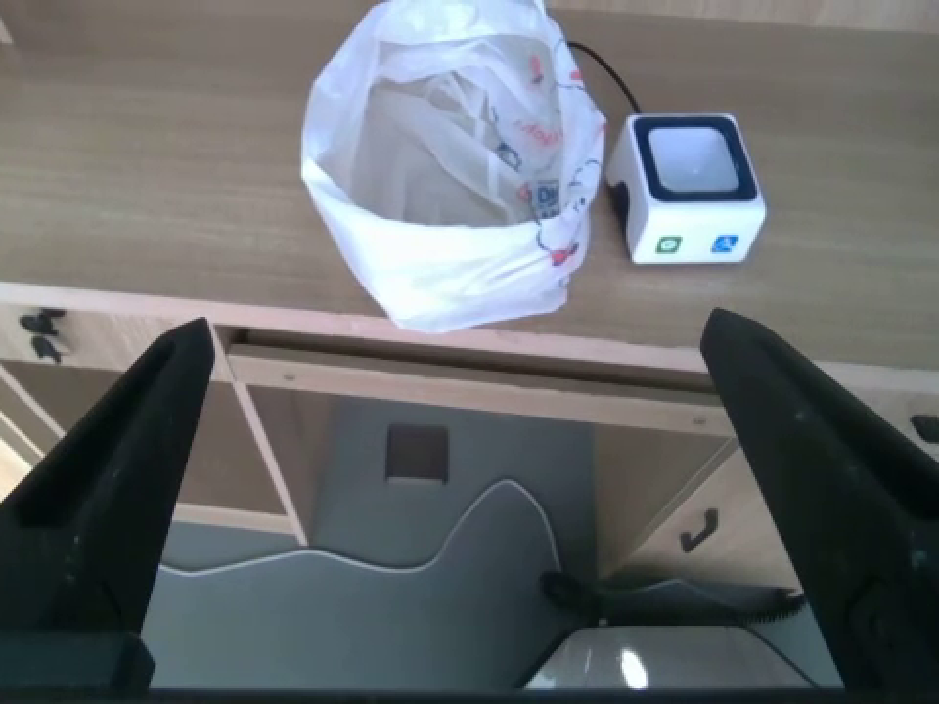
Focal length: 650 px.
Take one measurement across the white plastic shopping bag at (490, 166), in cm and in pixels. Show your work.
Physical span ≈ 20.8 cm
Endpoints: (302, 166), (599, 166)
Span in the image = 599 - 302 = 297 px
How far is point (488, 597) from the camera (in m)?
1.036
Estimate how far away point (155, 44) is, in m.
0.681
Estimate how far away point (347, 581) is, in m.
1.053
